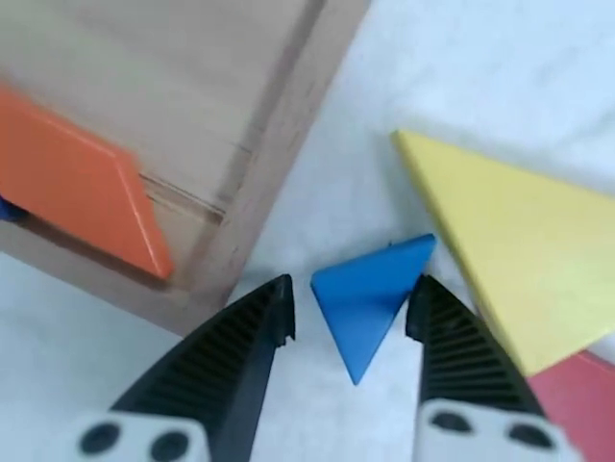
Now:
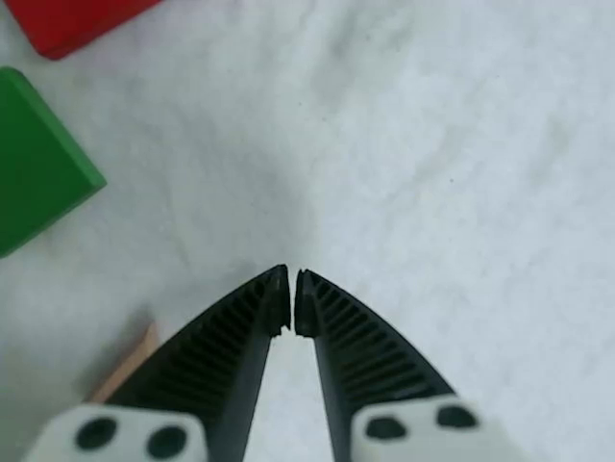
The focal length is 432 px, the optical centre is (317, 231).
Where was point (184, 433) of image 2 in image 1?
on the gripper
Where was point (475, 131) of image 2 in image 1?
out of view
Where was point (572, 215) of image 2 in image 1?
out of view
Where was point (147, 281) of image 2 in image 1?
out of view
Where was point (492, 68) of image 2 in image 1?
out of view
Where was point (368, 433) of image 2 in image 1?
on the gripper
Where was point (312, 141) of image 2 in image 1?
out of view
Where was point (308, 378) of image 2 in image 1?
out of view
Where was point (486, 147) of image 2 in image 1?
out of view
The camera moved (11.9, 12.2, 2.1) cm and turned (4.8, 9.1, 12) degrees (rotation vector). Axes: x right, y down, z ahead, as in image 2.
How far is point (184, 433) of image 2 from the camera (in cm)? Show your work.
In image 1: it moves with the camera, so can't triangulate
Estimated depth ~ 7.0 cm
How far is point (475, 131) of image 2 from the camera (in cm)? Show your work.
In image 1: out of view, so can't triangulate
Estimated depth ~ 12.7 cm
